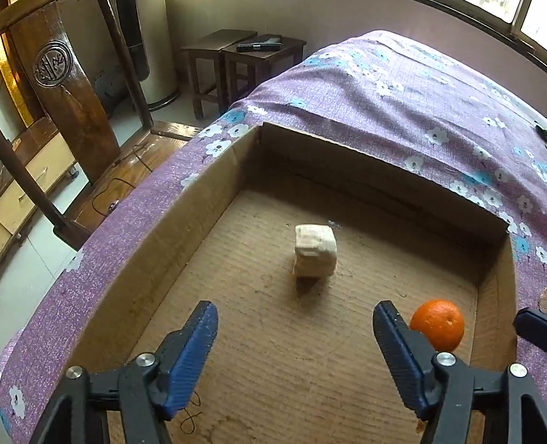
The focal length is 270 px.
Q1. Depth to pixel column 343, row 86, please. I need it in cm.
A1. 28.4cm

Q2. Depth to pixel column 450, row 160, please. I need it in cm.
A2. 23.4cm

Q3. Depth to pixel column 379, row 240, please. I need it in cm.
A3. 17.3cm

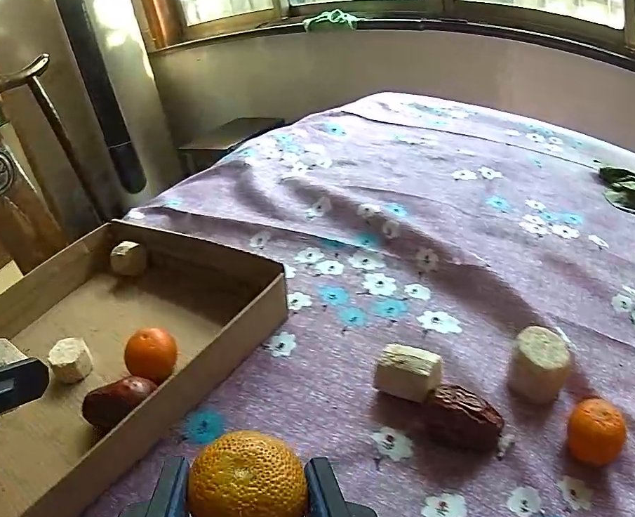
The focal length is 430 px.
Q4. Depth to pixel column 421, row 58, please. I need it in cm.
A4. 126.2cm

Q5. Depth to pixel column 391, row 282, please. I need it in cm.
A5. 31.2cm

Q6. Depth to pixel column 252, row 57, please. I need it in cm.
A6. 162.8cm

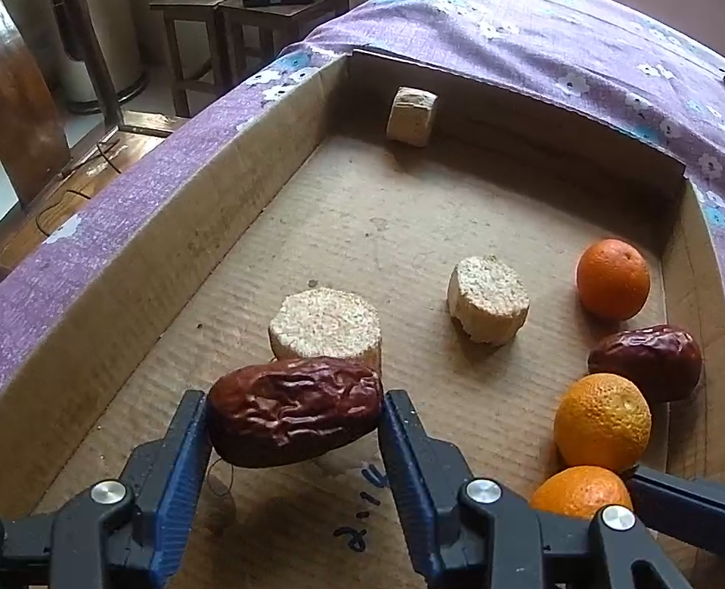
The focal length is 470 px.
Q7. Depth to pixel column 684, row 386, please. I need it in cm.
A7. 14.2cm

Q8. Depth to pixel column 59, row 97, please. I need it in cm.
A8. 150.8cm

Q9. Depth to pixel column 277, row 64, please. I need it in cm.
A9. 28.7cm

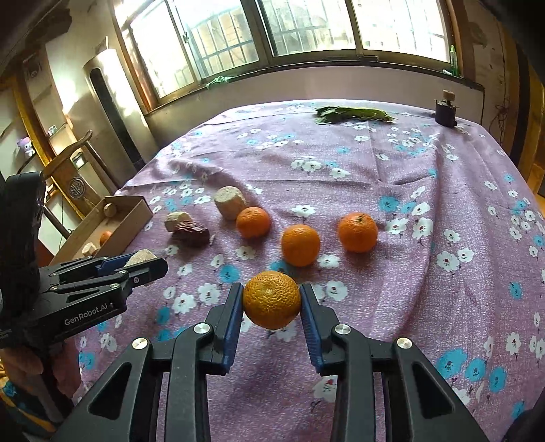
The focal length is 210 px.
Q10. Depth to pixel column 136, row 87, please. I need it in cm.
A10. 136.9cm

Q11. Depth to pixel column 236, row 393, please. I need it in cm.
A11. 12.1cm

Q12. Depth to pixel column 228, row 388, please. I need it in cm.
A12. 12.4cm

